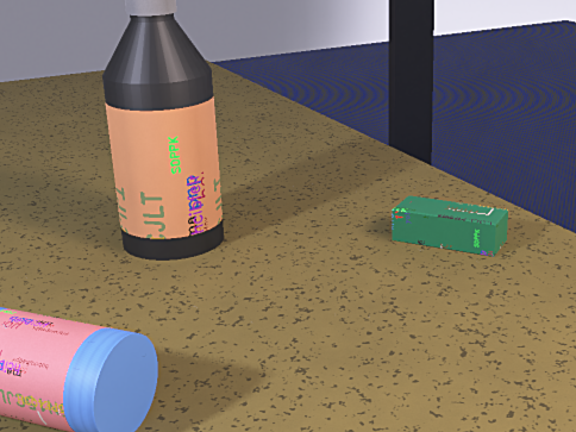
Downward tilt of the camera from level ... 21 deg
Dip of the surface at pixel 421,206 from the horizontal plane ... 1 deg
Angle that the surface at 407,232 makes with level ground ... 90 deg
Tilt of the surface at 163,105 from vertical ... 0 deg
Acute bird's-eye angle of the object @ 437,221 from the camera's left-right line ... 29 deg
